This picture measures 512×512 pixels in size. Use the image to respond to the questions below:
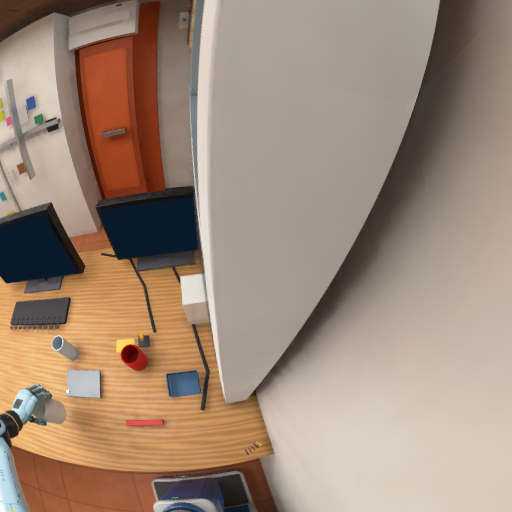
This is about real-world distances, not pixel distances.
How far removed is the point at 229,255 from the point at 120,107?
2.464 meters

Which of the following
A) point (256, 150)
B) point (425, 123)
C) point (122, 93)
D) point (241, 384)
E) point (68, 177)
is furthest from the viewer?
point (68, 177)

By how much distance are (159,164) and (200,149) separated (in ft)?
9.241

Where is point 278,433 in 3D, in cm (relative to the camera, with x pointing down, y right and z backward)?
(50.2, 6.4, -48.5)

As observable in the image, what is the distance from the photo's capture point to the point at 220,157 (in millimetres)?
63

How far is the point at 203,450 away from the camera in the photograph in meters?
0.553

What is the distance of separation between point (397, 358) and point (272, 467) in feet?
3.254

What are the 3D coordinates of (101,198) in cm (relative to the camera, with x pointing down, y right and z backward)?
(-73.7, -198.0, -230.1)

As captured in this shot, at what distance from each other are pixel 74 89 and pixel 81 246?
175.0 centimetres

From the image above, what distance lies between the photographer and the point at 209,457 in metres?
0.537

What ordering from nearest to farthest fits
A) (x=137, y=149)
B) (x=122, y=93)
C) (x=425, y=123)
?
1. (x=425, y=123)
2. (x=122, y=93)
3. (x=137, y=149)

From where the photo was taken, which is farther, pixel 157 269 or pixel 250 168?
pixel 157 269

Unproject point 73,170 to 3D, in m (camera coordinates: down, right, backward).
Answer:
(-0.851, -1.816, -1.566)

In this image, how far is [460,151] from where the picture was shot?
0.230ft

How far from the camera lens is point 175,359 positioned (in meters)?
0.780

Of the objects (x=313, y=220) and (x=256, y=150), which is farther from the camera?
(x=313, y=220)

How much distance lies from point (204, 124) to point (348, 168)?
56 millimetres

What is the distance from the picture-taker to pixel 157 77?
1668 mm

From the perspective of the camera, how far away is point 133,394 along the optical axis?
647 mm

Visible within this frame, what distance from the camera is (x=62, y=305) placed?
80.3cm

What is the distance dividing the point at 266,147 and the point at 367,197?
57 millimetres

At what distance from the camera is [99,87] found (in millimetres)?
1313

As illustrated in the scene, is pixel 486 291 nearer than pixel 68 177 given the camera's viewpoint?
Yes
